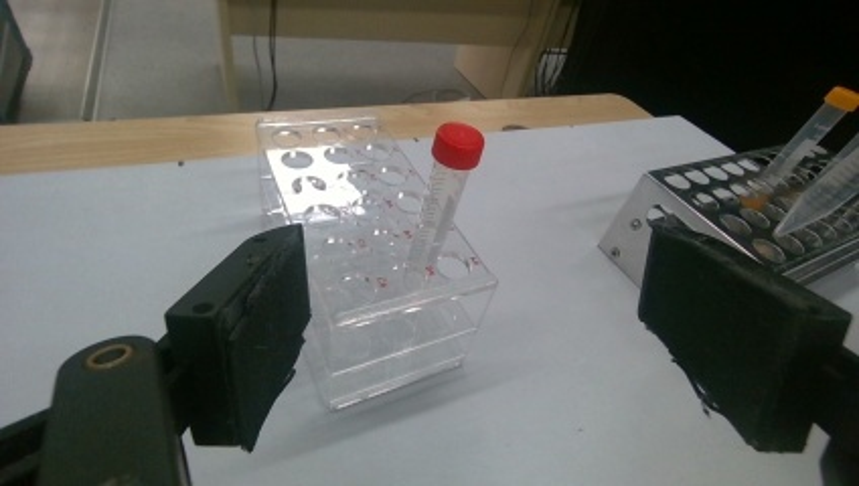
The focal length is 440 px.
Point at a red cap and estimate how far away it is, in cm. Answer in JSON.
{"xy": [456, 144], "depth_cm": 17.8}
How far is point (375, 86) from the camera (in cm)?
199.4
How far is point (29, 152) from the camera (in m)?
0.335
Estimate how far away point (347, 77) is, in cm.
201.0
